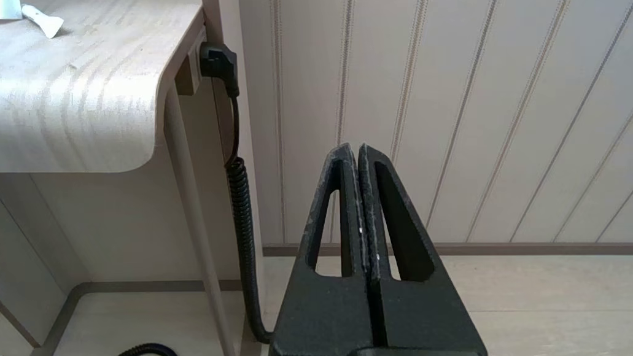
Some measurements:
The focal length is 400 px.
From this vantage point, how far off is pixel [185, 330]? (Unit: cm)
115.2 cm
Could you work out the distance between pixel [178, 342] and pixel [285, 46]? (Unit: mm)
878 mm
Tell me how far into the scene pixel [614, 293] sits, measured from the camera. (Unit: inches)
39.3 in
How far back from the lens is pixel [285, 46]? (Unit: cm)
74.0 cm
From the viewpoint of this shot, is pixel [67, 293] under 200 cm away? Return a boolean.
True
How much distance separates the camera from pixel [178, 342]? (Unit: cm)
112.7 cm
